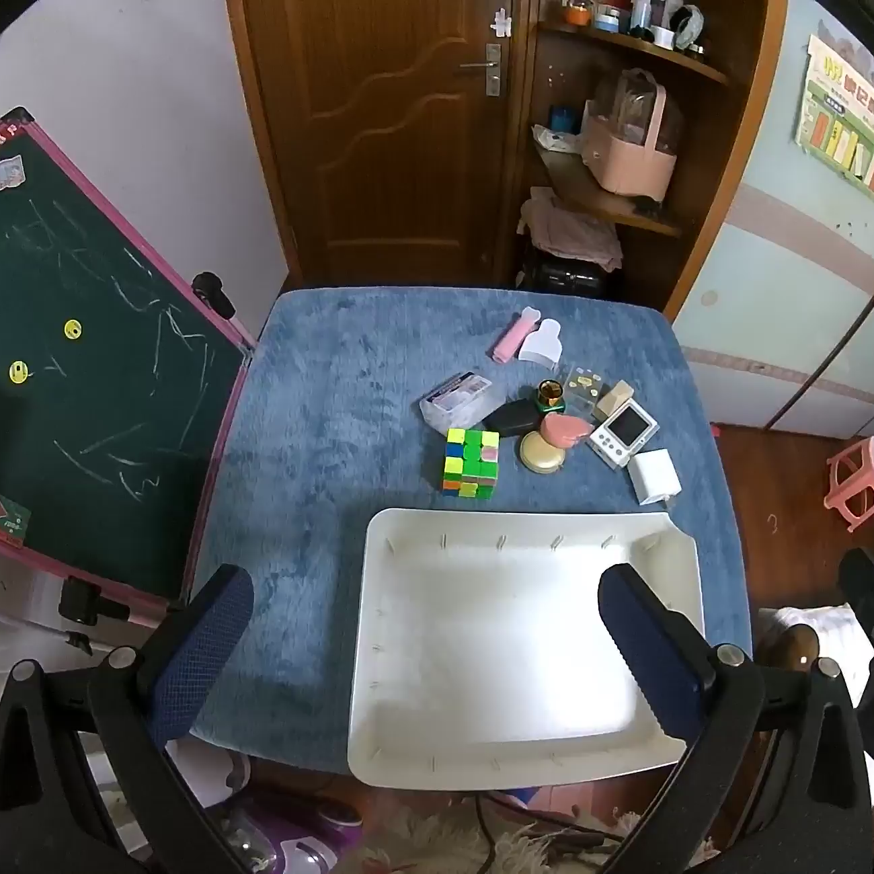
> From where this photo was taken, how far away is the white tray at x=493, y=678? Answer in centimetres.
About 34.6 centimetres from the camera.
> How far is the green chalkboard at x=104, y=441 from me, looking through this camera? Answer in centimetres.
The depth is 42.9 centimetres.
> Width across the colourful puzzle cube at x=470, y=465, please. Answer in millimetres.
I'd put it at 52 millimetres.
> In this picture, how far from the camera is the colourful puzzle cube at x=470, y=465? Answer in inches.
The depth is 15.9 inches.
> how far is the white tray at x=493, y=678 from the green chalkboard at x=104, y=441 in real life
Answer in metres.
About 0.543 metres apart.
